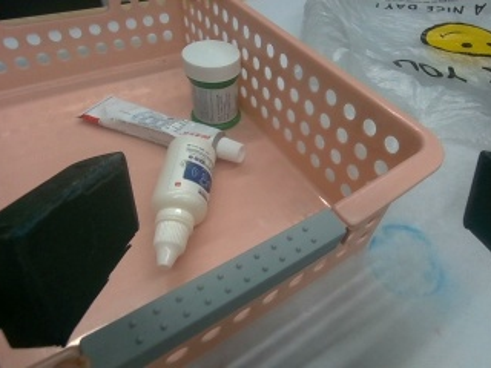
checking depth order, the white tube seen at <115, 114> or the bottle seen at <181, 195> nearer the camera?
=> bottle
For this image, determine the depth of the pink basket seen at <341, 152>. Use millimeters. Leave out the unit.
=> 191
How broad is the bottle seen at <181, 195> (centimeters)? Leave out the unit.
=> 2.8
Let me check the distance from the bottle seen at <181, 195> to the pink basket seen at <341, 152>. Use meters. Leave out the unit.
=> 0.092
